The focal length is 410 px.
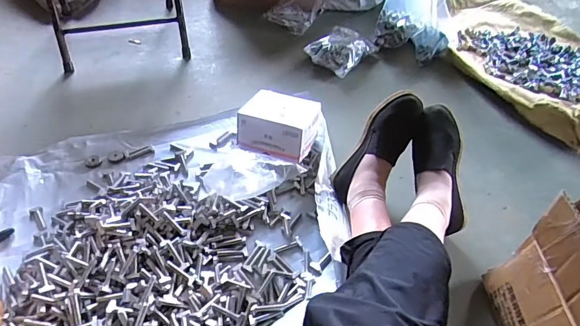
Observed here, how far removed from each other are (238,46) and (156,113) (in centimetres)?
37.2

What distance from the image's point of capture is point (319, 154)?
2.964 ft

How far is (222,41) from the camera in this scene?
122.3 cm

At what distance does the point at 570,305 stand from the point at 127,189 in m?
0.737

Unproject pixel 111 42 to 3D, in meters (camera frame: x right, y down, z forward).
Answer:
(-0.509, -0.343, 1.158)

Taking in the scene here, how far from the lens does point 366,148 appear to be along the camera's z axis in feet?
2.542

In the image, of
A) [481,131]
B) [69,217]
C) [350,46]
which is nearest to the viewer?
[69,217]

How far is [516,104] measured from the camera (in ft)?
3.322

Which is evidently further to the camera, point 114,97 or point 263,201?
point 114,97

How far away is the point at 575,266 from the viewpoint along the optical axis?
0.508 meters

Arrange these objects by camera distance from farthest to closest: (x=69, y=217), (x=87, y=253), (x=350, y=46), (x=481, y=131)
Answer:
(x=350, y=46), (x=481, y=131), (x=69, y=217), (x=87, y=253)

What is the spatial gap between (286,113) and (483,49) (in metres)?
0.754

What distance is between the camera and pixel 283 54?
1.199 meters

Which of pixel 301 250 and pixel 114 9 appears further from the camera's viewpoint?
pixel 114 9

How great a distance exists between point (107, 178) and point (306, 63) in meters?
0.622

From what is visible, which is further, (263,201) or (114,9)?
(114,9)

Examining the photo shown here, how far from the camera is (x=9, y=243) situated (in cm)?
72.7

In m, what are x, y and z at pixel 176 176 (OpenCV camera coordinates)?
(-0.236, 0.029, 0.844)

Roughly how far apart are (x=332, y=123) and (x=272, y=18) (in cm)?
45.6

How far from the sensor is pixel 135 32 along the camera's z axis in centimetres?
120.8

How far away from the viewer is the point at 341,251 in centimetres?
64.7

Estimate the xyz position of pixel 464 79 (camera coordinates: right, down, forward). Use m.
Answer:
(0.482, -0.231, 1.120)

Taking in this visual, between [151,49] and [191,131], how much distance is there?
35.9 cm
